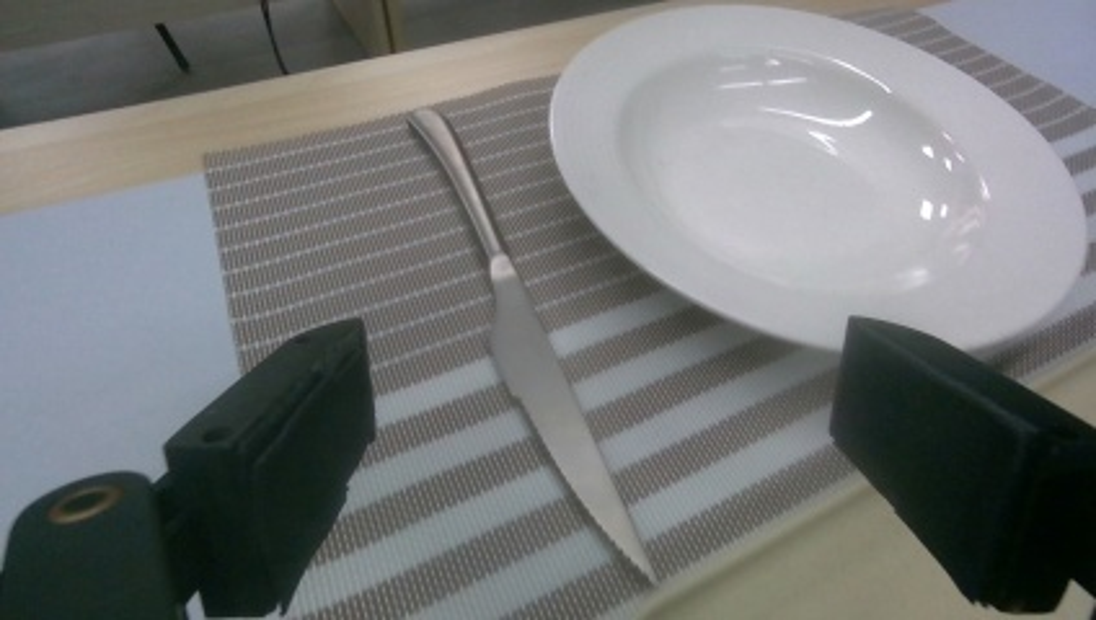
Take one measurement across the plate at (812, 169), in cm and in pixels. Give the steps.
Actual size ≈ 20.6 cm
Edges: (556, 86), (1078, 276)
Size in the image = √((1078 − 556)² + (276 − 86)²) = 556 px
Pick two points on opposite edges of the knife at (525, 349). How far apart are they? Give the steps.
Actual size ≈ 2.3 cm
Edges: (493, 365), (550, 339)
Size in the image = √((550 − 493)² + (365 − 339)²) = 63 px
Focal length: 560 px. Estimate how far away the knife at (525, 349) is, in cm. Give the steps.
Distance from the camera = focal length × actual size / size in the image = 560 × 2.3 / 63 = 20.4 cm
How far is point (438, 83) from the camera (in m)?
0.330
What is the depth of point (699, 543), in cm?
16.8
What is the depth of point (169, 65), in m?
1.280
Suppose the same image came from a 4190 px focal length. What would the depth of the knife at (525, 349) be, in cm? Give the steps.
Distance from the camera = focal length × actual size / size in the image = 4190 × 2.3 / 63 = 153.0 cm
